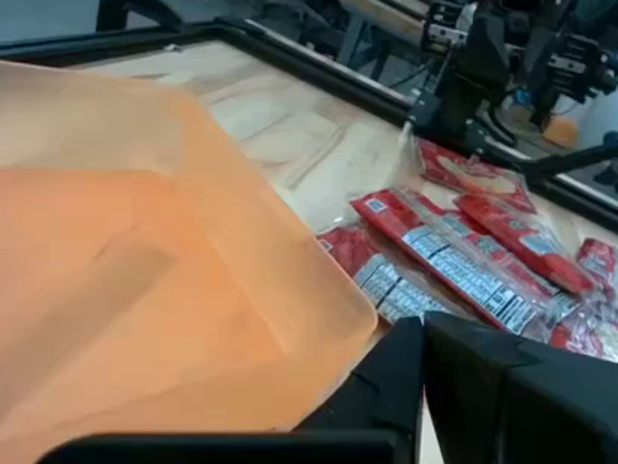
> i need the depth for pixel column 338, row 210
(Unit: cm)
49.3
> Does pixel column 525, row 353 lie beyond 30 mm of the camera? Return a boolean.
true
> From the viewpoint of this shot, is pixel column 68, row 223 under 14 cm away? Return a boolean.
false
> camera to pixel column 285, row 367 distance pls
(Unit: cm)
23.4
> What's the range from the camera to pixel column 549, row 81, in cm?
52.4
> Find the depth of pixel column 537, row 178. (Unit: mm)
719
